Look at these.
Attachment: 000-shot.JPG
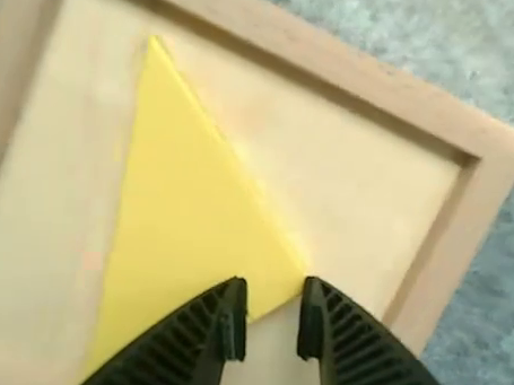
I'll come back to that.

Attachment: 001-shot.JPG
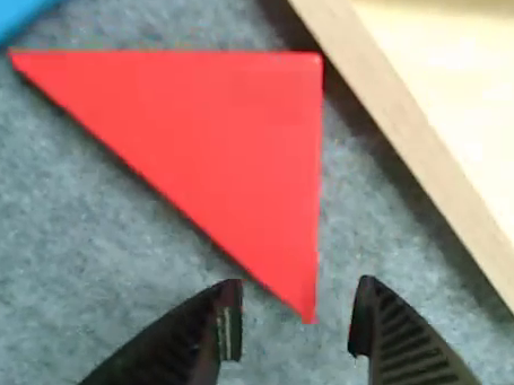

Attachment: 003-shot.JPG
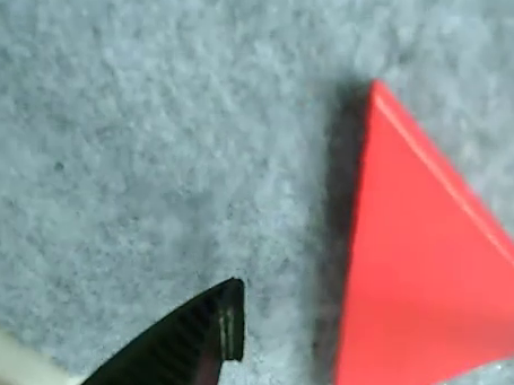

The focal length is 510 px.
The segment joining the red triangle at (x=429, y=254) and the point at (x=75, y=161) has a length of 8.1 centimeters.
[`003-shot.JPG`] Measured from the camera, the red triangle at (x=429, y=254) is 10.1 centimeters away.
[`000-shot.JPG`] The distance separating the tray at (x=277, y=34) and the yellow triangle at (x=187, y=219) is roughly 4.7 centimeters.
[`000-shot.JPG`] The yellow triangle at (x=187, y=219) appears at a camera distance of 12.0 centimeters.
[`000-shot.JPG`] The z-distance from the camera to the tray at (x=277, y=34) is 11.0 centimeters.
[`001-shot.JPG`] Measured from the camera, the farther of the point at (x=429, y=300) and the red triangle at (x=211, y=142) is the point at (x=429, y=300).
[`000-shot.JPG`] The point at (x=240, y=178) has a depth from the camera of 11.9 centimeters.
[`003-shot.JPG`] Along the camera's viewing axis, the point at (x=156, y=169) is 11.6 centimeters out.
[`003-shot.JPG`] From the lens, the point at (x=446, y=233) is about 9.7 centimeters away.
